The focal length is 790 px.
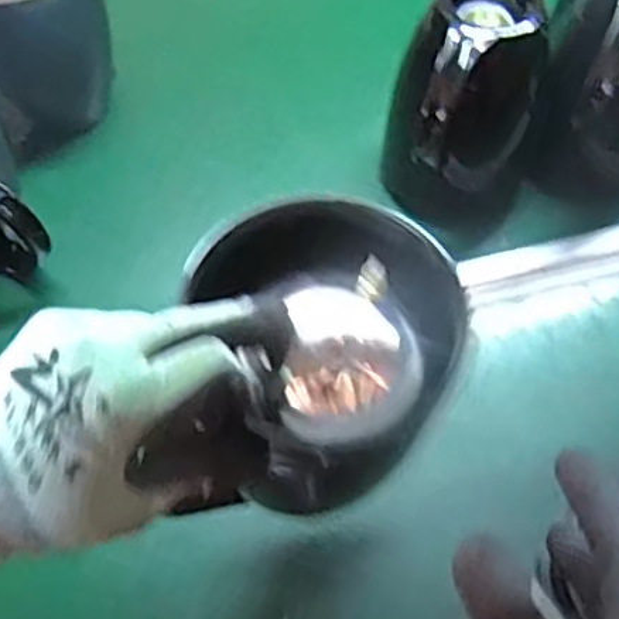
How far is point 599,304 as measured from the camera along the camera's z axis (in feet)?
2.244

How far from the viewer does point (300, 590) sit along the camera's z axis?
560mm

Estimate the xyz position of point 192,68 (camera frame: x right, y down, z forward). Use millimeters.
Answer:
(-124, -257, 824)

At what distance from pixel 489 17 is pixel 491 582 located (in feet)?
1.536

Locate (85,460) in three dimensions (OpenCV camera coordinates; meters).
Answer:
(-0.079, 0.053, 0.279)

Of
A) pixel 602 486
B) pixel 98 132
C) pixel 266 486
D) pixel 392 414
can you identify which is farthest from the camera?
pixel 98 132

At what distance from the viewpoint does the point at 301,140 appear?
2.743 ft

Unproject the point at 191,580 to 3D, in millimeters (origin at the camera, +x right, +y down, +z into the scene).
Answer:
(-83, 188, 561)

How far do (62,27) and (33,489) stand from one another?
51.5 cm

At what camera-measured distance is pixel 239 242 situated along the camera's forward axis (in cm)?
37.6

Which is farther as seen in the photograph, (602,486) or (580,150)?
(580,150)

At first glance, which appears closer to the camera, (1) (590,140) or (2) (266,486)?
(2) (266,486)

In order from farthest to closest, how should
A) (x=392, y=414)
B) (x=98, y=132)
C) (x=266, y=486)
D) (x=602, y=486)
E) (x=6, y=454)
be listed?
(x=98, y=132) → (x=266, y=486) → (x=392, y=414) → (x=602, y=486) → (x=6, y=454)

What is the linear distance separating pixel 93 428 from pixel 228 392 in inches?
2.21

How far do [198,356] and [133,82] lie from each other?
566 mm

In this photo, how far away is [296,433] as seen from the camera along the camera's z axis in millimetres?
360

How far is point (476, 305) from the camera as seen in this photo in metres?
0.678

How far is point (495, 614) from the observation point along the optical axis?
25.0 cm

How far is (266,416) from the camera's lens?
1.183 feet

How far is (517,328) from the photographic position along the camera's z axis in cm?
67.1

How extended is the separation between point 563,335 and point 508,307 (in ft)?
0.162

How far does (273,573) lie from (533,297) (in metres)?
0.318

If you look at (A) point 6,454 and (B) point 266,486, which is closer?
(A) point 6,454
